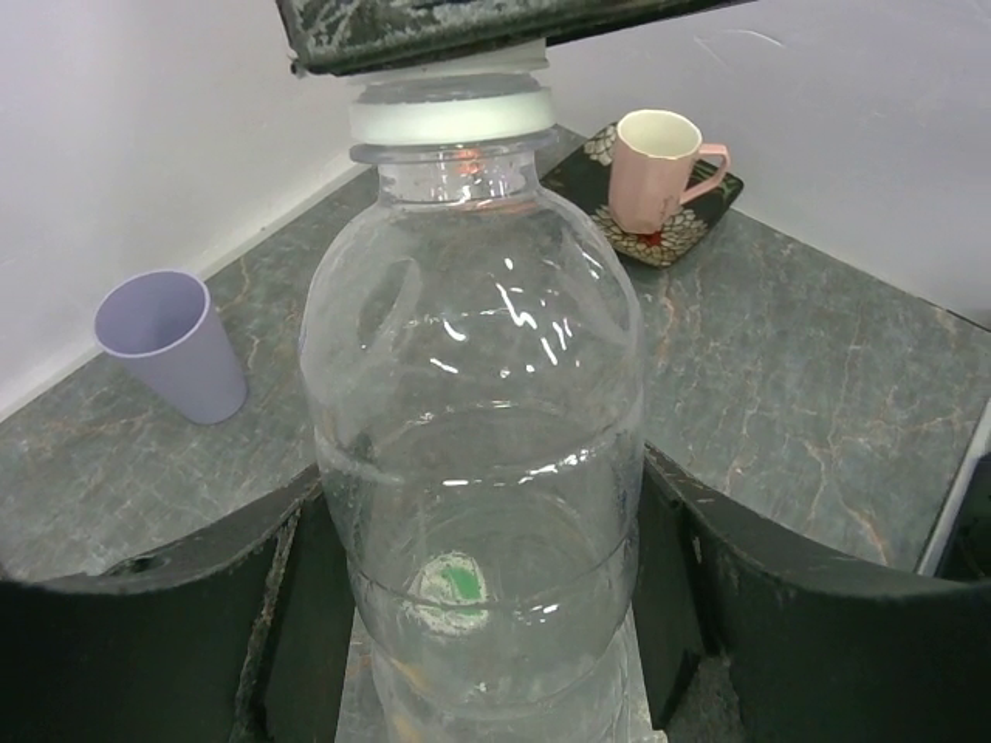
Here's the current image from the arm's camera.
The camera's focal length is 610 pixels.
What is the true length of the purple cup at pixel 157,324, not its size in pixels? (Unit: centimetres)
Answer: 13.7 cm
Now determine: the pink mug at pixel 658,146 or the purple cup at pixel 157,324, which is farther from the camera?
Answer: The pink mug
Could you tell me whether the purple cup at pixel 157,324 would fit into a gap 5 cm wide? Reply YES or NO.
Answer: NO
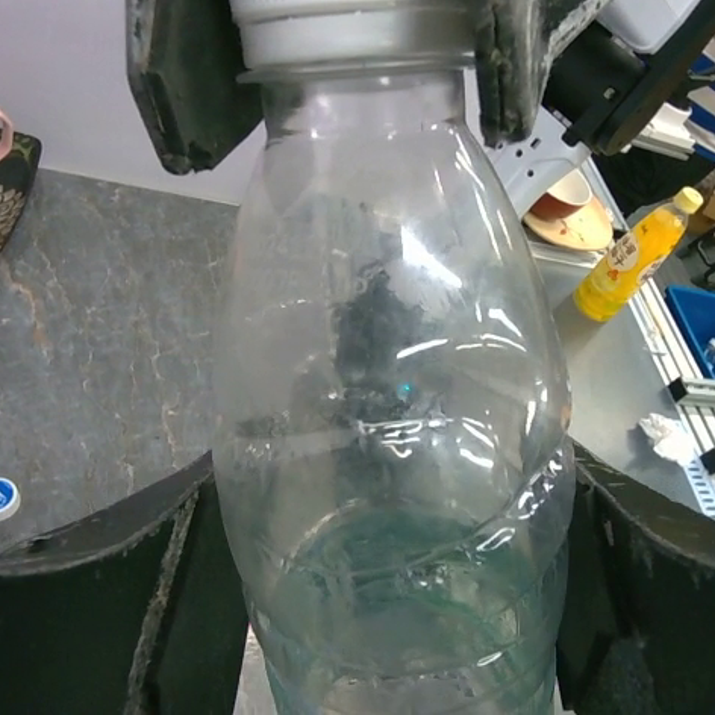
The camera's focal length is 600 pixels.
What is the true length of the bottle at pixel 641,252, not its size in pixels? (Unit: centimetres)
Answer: 21.9 cm
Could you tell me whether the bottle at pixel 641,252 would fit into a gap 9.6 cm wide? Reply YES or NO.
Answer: YES
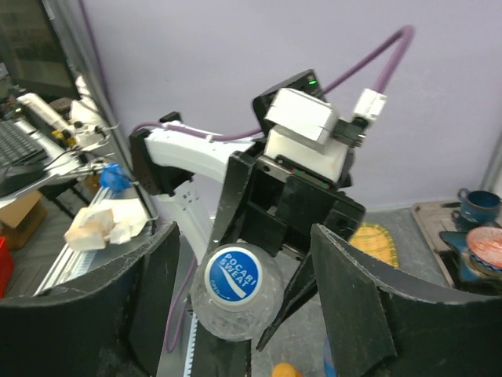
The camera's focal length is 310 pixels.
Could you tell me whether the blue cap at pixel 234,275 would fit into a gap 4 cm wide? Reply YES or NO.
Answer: YES
